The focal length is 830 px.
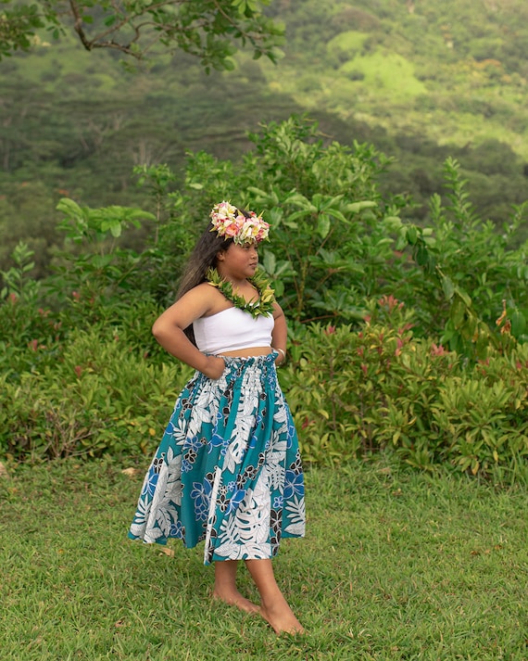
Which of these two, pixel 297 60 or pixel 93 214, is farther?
pixel 297 60

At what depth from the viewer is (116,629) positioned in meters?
2.80

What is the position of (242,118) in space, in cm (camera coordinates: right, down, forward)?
(-60, -583, 2288)

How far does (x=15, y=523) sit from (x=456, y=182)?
12.9ft

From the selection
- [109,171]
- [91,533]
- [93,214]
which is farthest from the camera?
[109,171]

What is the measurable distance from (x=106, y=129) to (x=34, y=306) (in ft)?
59.6

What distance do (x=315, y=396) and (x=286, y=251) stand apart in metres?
1.31

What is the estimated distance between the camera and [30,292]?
6.44 meters

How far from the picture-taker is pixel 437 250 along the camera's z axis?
17.6 feet

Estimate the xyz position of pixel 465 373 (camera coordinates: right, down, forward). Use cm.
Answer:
(110, 23, 453)

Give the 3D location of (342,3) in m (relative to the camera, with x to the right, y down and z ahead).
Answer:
(2.44, -10.21, 26.00)

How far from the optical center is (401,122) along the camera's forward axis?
23.4m

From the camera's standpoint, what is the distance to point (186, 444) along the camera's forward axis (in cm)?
289

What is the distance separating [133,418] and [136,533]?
169 centimetres

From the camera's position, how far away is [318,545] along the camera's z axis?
3543mm

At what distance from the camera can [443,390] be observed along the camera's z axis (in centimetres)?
425

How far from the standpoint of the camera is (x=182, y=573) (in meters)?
3.26

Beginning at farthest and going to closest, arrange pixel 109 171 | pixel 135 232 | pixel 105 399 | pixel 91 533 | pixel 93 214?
pixel 109 171 > pixel 135 232 > pixel 93 214 > pixel 105 399 > pixel 91 533

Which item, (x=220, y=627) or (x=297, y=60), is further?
(x=297, y=60)

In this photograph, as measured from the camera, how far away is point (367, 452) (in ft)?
14.7

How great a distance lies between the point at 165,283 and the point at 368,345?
7.09 feet

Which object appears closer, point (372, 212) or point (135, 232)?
point (372, 212)

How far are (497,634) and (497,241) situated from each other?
3.61 metres
